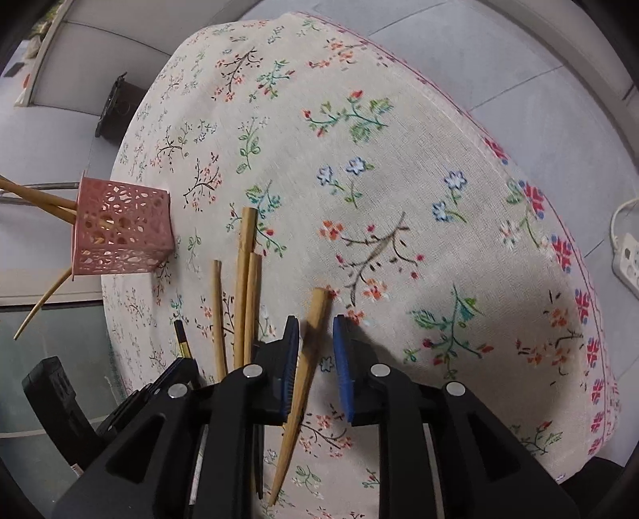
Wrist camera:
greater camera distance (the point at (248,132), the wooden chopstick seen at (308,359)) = The point at (248,132)
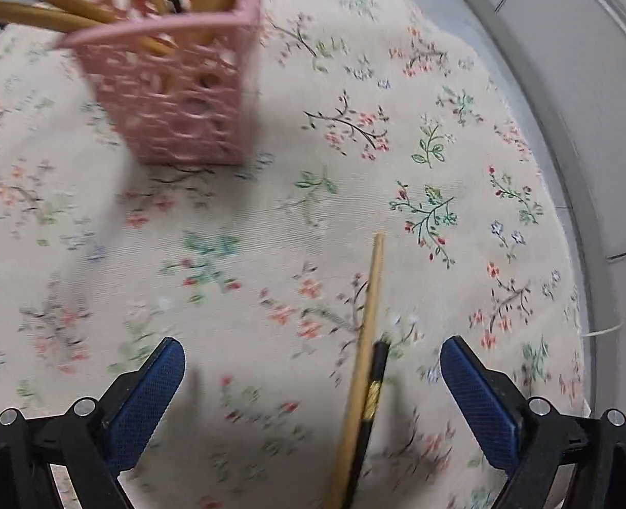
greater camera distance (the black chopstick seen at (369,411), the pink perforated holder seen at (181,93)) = The black chopstick
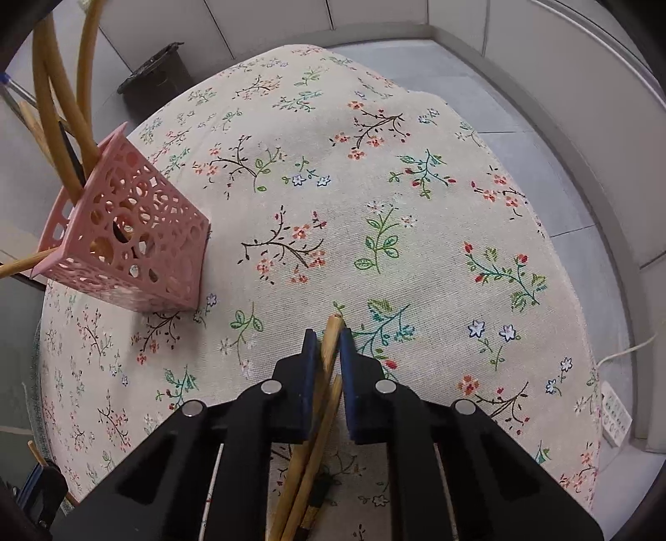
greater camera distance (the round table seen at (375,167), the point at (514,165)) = The point at (514,165)
